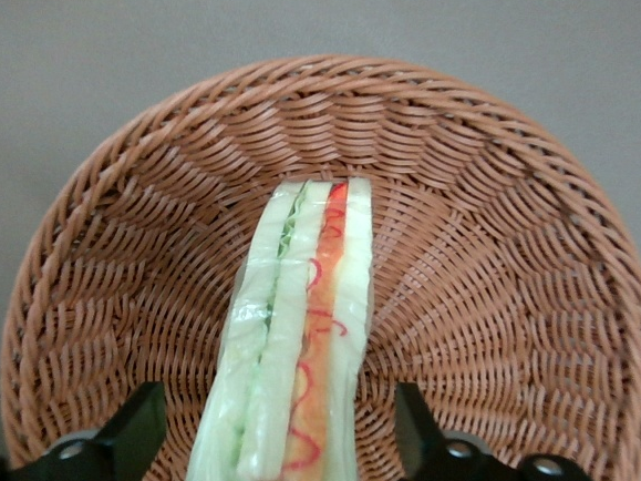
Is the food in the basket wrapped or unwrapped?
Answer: It is wrapped in clear plastic.
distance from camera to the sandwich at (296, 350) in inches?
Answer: The sandwich at (296, 350) sits about 5.5 inches away.
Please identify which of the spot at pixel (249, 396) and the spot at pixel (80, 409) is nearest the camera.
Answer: The spot at pixel (249, 396) is closer.
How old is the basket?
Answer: Can't tell from the photo.
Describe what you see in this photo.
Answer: A round, brown woven basket sits on a plain grey surface, with a long sandwich or hot dog in clear wrapping inside it. The food has pale bread, a strip of green, and an orange filling with a red squiggle on it. Two dark gripper fingers show at the bottom edge.
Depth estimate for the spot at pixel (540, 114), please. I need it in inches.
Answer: The spot at pixel (540, 114) sits about 9.1 inches away.
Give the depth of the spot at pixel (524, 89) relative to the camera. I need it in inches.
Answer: The depth is 9.1 inches.
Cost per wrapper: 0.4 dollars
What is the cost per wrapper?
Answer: The cost per wrapper is 0.4 dollars.
